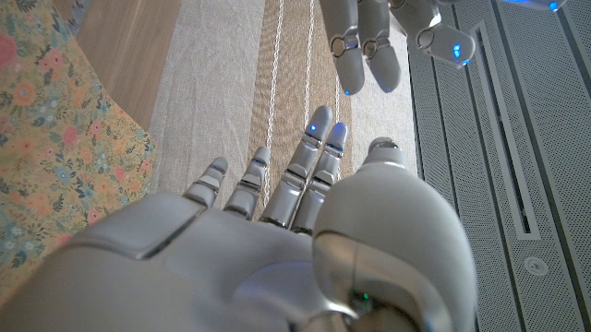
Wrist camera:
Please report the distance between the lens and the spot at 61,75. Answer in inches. Close to 8.1 in.
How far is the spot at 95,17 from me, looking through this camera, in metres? About 0.262 m.
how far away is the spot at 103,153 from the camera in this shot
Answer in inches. That's 12.1 in.
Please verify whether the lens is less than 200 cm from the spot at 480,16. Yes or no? Yes.
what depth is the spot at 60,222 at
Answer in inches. 8.1 in, roughly.
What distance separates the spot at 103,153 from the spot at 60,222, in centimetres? I get 13.4 cm.
